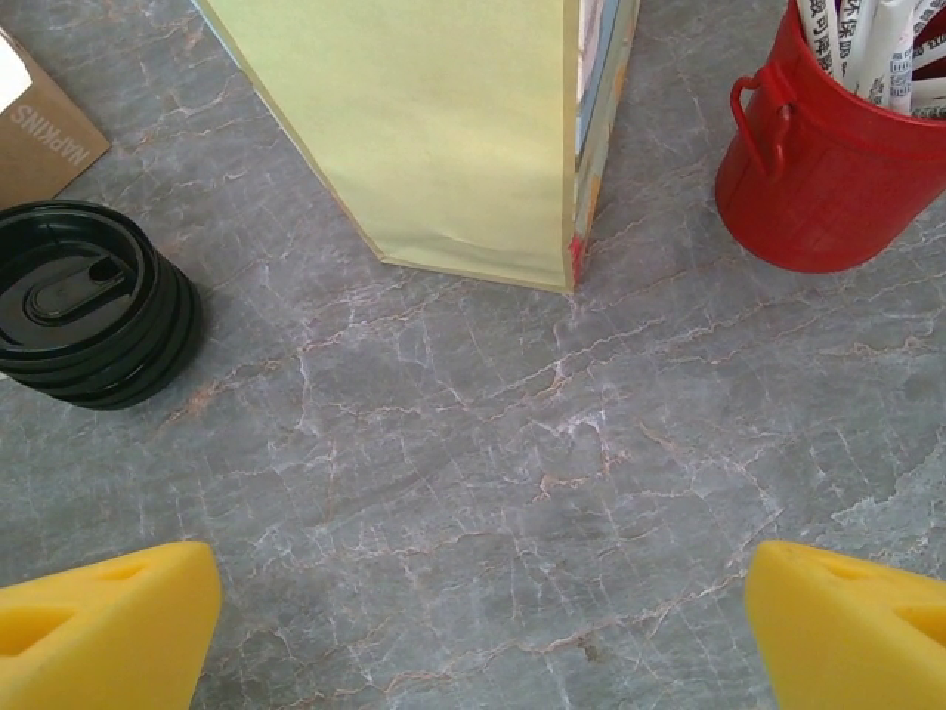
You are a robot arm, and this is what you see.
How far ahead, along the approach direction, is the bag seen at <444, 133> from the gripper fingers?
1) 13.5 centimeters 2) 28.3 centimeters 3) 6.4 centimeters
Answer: 1)
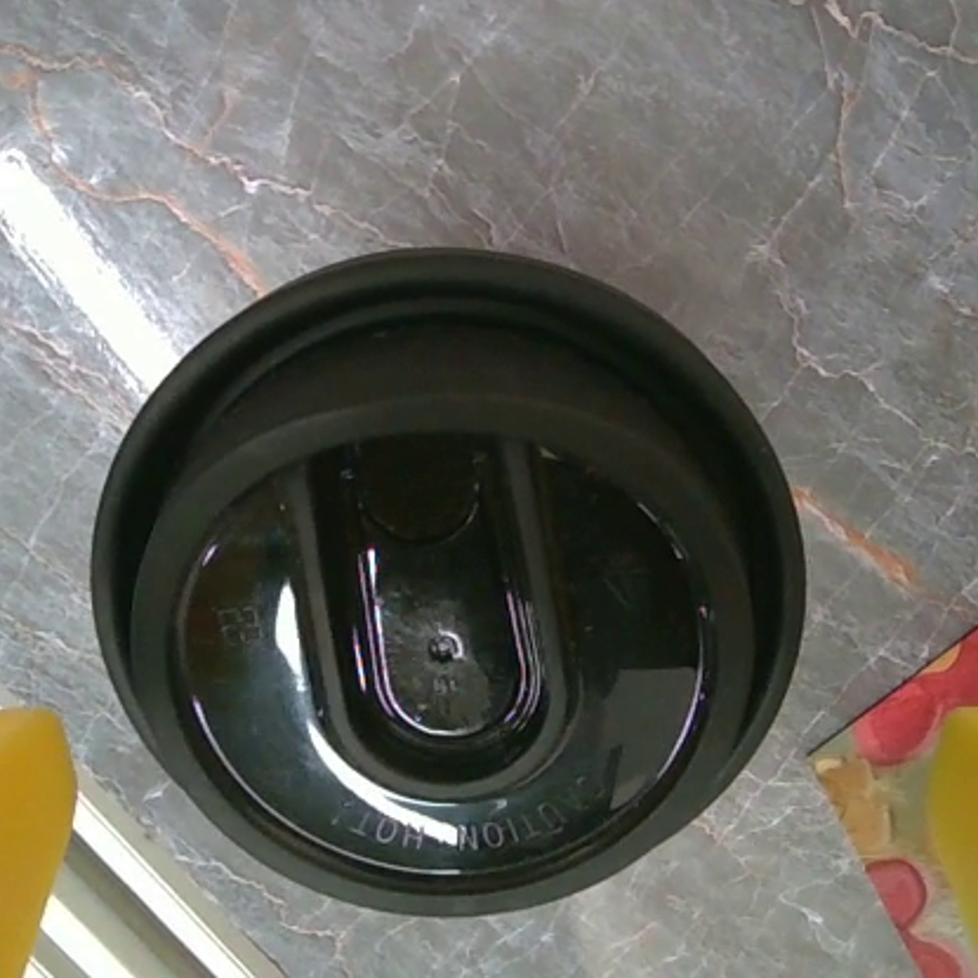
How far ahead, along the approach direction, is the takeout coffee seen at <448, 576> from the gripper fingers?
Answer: 2.0 centimeters
